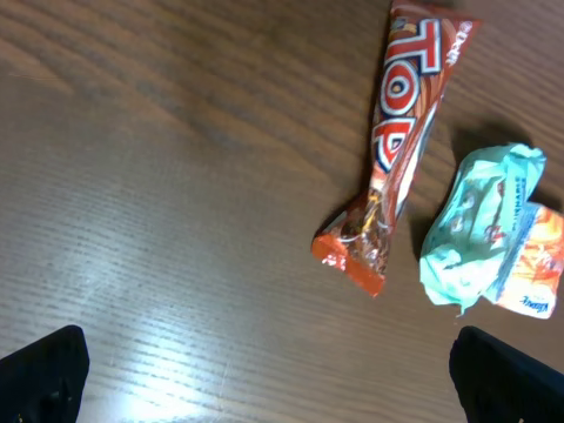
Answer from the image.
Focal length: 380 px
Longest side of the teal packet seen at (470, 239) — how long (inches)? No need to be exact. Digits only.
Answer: 4
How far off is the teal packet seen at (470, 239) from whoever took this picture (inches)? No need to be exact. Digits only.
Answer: 10
